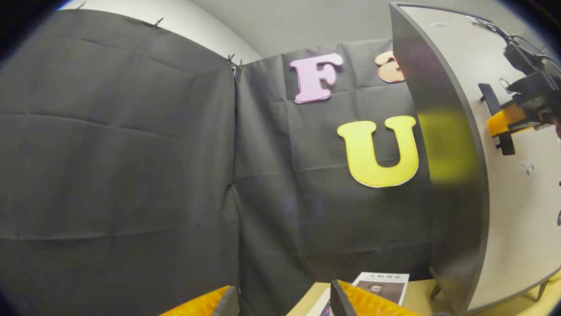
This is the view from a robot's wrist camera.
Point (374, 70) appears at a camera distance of ninety-six centimetres.
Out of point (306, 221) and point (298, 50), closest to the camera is point (306, 221).
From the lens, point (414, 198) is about seventy-three centimetres away.
